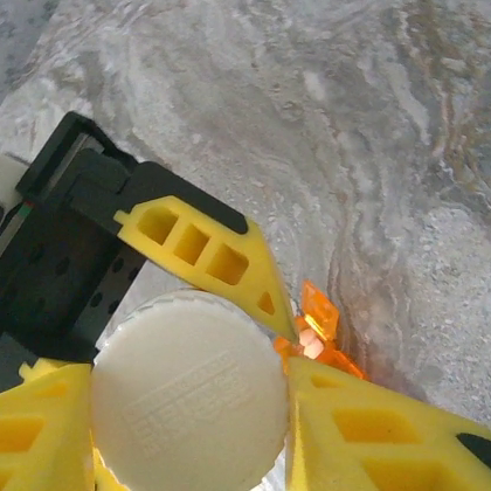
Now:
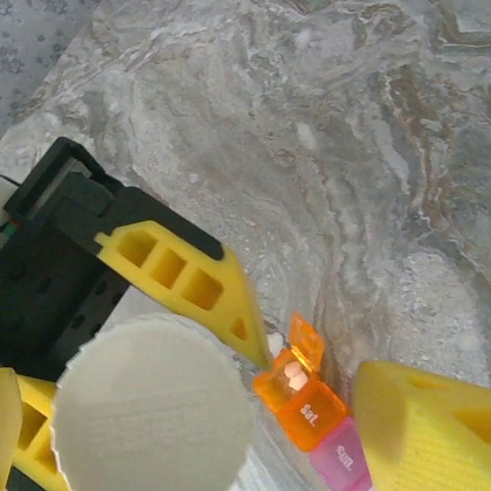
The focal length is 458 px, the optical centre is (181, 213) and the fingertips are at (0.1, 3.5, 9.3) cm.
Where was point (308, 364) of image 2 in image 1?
[322, 332]
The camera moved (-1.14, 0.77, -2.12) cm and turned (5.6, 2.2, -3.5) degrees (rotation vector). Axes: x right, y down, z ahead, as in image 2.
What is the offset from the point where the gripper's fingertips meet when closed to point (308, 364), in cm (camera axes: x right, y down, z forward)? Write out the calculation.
In image 1: (322, 332)
Lens distortion: small
Without the rotation = (322, 332) rotated by (-5.6, -2.2, 3.5) degrees = (298, 388)
Parallax in y = 388 - 364 = 24 px
Pixels from centre = 388 - 213 = 175 px
Depth = (focal length * move down - pixels from centre * move ahead) / parallax = (458 * 0.77 - 175 * (-2.12)) / 24 = (352.66 - (-371)) / 24 = 723.66 / 24 = 30.2 cm
Right of the camera = (x - centre x) * depth / focal length = (308 - 181) * 30.2 / 458 = 8.4 cm
Down from the camera = (y - centre y) * depth / focal length = (364 - 213) * 30.2 / 458 = 10.0 cm
Offset = (right, down, depth) - fingertips = (8.4, 10.0, 30.2) - (0.1, 3.5, 9.3) = (8.3, 6.5, 20.9) cm
Is that point where the fingertips would close? no
